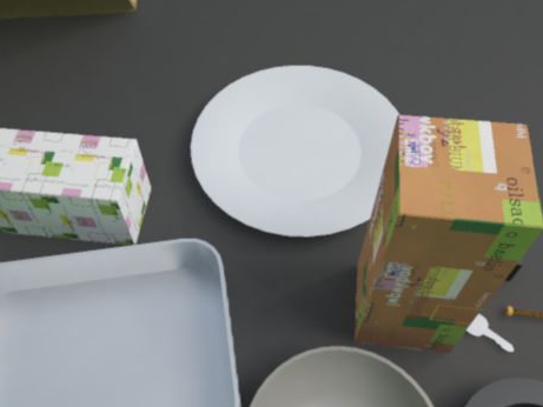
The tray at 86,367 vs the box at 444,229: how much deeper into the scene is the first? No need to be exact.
About 142 mm.

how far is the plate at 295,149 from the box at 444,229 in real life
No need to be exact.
About 282 mm.

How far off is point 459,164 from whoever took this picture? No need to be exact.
About 333 mm.

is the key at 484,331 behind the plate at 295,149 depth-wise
No.

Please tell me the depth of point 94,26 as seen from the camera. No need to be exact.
About 699 mm.

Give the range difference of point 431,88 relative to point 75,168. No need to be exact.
About 154 mm.

